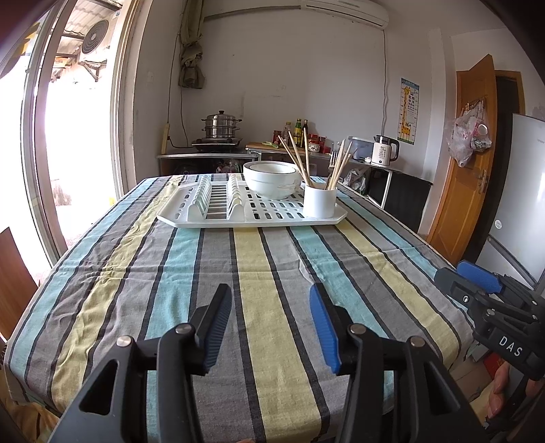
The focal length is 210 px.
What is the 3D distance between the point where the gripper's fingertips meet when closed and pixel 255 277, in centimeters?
13.2

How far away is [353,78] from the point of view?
4.537ft

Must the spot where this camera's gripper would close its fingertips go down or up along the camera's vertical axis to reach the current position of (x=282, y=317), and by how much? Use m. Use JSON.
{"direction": "down", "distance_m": 0.052}

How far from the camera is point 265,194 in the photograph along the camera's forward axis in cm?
48.8

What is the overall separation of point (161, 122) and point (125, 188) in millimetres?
539

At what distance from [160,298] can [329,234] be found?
300mm

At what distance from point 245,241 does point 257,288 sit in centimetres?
10.8

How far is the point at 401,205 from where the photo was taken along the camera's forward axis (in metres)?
1.731

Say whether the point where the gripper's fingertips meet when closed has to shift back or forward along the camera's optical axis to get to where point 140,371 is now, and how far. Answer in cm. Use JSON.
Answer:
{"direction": "back", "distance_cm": 7.8}

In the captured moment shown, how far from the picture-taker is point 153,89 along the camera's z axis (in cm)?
98.3

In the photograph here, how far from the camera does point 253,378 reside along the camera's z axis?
142mm

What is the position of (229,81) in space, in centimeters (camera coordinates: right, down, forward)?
(-34.4, -131.9, 143.1)

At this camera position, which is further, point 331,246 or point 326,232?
point 326,232

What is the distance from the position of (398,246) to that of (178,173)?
1539mm

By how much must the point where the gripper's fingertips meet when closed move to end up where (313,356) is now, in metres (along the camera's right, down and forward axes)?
(0.040, 0.077, 0.035)

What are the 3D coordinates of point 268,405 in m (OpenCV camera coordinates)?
(-0.001, 0.131, 0.121)

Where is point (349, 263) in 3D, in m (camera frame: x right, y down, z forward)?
(0.121, 0.045, 0.299)

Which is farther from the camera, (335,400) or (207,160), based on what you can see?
(207,160)

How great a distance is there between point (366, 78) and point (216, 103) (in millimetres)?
1376

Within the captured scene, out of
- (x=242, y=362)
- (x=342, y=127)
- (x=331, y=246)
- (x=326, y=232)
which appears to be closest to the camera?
(x=242, y=362)

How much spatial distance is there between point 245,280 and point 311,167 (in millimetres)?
1583

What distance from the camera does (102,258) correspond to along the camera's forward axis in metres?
0.252

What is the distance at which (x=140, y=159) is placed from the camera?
3.581 ft

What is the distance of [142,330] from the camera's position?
0.546 feet

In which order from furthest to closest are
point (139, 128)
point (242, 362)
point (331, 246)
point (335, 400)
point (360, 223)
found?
1. point (139, 128)
2. point (360, 223)
3. point (331, 246)
4. point (242, 362)
5. point (335, 400)

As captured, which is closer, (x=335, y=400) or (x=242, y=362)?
(x=335, y=400)

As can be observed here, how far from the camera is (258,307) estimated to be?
0.711ft
